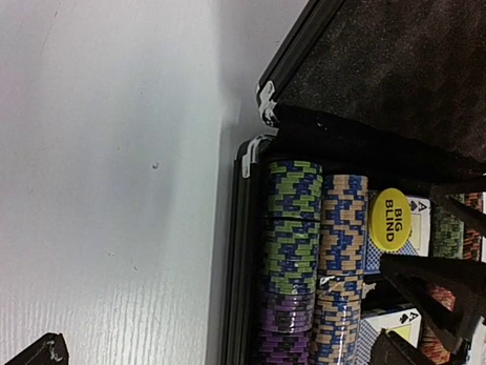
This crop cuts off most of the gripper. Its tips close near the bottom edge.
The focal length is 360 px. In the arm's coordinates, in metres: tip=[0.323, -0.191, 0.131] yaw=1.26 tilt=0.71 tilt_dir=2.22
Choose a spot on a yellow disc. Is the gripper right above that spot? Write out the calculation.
Yellow disc: at (391, 207)
Spot straight below the gripper: (128, 284)
Gap right in the picture ~ 0.191 m
Gap up in the picture ~ 0.047 m
Picture right, in the arm's axes = (cos(yaw), sin(yaw)) = (cos(1.26), sin(1.26)) = (0.306, 0.952)
Picture up, in the arm's axes = (-sin(yaw), cos(yaw)) = (-0.952, 0.306)
Move = gap right * picture right + gap up * picture up = 0.191 * (0.306, 0.952) + 0.047 * (-0.952, 0.306) = (0.014, 0.196) m
Target = tip + move = (0.323, -0.191) + (0.014, 0.196) = (0.337, 0.005) m
Length of the move = sqrt(0.014**2 + 0.196**2) = 0.196 m
Lined up (within 0.02 m)? 0.196 >= 0.02, so no
